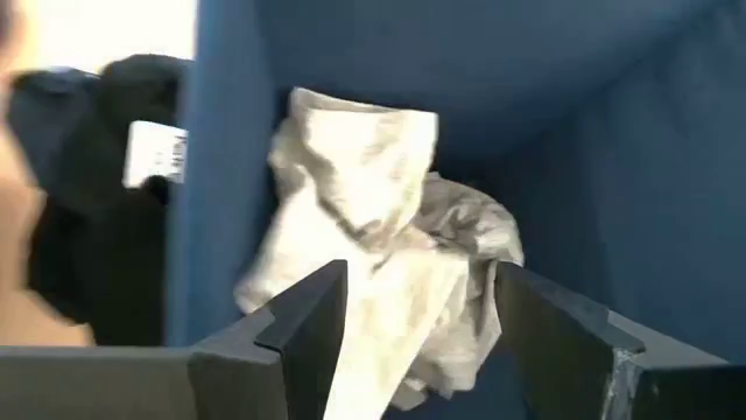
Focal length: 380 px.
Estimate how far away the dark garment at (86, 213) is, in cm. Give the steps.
Physical size ≈ 18.3 cm
Endpoints: (77, 321), (98, 77)
Size in pixels = √((98 − 77)² + (321 − 77)²) = 245 px
Distance from the camera = focal length × physical size ÷ size in pixels = 380 × 18.3 ÷ 245 = 28.4 cm
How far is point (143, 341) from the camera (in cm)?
28.7
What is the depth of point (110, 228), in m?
0.27
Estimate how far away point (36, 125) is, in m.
0.27
